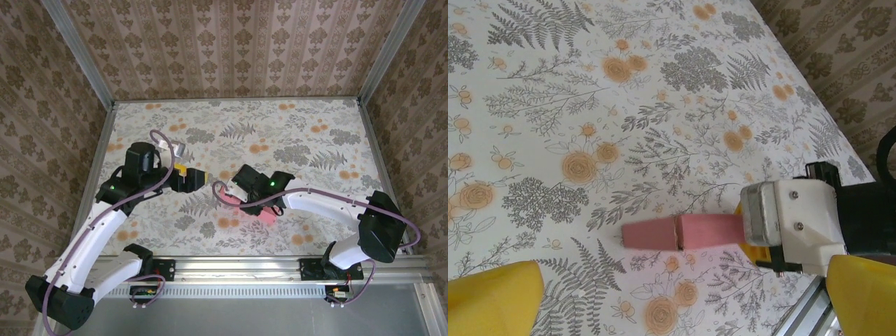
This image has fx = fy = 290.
1. What's the z-distance of the paper box seen at (661, 232) from the camera in centimeters? Reply in plain English.
25.4cm, roughly.
2. depth of the surface at (498, 44) relative to the surface at (652, 227), how much more
Measure in centimeters. Reply in plain English.
About 8.9cm further away.
3. Range to the surface at (471, 129) in centimeters? Reply in plain English.
That's 30.6cm.
4. Can you tell me which is farther away, the surface at (471, 116) or the surface at (633, 50)? Reply in plain English.
The surface at (633, 50) lies farther out.
